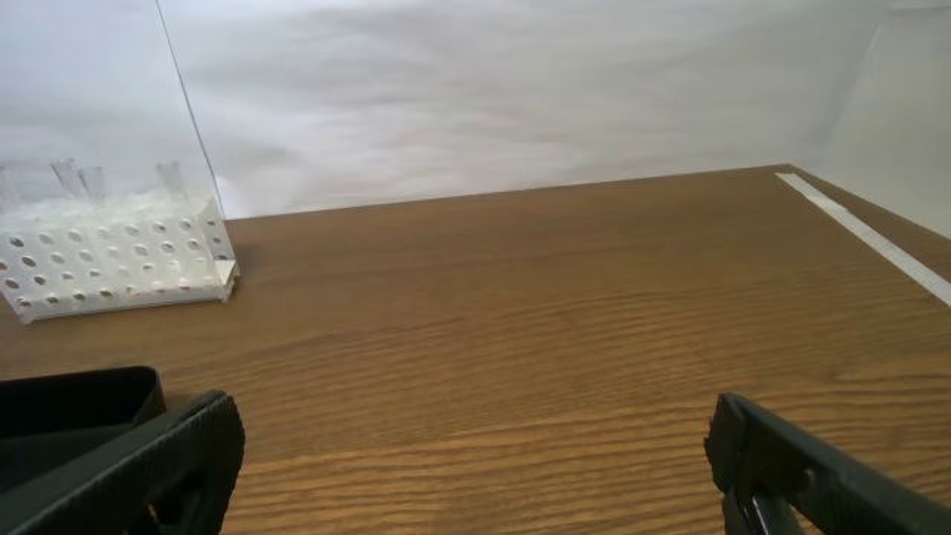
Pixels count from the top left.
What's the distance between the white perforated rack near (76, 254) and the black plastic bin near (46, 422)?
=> 154 millimetres.
